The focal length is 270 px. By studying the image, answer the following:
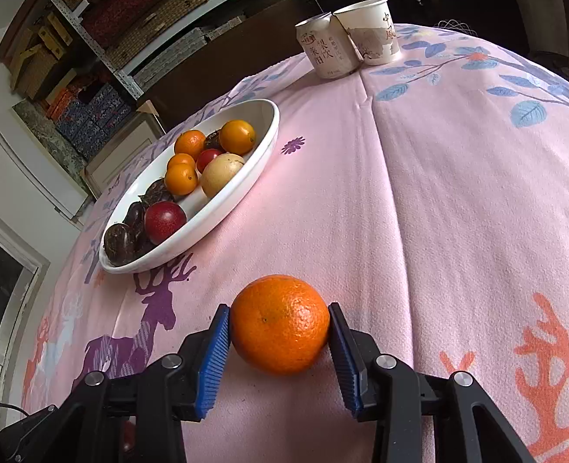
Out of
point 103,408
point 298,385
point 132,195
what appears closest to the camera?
point 103,408

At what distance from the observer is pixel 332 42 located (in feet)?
0.909

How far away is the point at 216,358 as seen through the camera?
0.283 feet

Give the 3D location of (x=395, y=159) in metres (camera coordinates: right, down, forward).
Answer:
(0.075, -0.049, 0.168)

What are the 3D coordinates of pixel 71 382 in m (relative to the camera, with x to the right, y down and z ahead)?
(-0.248, 0.171, 0.201)

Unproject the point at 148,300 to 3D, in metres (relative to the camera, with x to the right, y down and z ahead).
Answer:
(-0.120, 0.060, 0.212)

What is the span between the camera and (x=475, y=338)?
82 mm

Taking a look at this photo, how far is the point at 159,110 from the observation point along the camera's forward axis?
3.566 feet

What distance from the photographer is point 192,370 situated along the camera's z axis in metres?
0.074

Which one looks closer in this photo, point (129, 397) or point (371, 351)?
point (129, 397)

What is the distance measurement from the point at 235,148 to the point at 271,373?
21.8 cm

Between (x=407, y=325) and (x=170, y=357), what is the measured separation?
0.095m

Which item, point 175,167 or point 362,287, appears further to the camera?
point 175,167

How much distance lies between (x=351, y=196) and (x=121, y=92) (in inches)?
56.55

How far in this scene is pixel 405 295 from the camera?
0.112 meters

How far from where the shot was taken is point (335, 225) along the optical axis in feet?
0.530

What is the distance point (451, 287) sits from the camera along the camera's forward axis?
10.1 cm

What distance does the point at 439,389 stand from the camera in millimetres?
64

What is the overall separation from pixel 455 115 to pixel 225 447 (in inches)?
10.19

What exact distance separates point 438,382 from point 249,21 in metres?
1.209

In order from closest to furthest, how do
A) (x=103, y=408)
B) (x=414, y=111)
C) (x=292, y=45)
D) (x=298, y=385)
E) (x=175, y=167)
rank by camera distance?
1. (x=103, y=408)
2. (x=298, y=385)
3. (x=414, y=111)
4. (x=175, y=167)
5. (x=292, y=45)

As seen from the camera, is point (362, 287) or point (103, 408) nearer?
point (103, 408)

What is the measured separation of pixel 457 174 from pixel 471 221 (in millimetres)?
35
